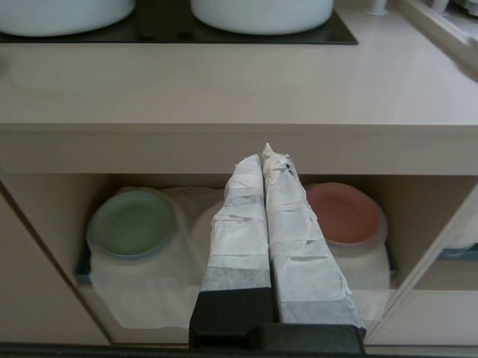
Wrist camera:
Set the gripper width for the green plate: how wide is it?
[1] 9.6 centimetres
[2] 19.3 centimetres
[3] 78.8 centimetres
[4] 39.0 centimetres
[2] 19.3 centimetres
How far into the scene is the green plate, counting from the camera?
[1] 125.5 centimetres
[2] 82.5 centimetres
[2] 82.5 centimetres
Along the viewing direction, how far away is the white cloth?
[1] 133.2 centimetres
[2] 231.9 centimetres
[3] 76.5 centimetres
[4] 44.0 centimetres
[3] 76.5 centimetres
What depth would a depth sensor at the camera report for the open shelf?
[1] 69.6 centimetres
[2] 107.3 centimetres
[1] 69.6 centimetres
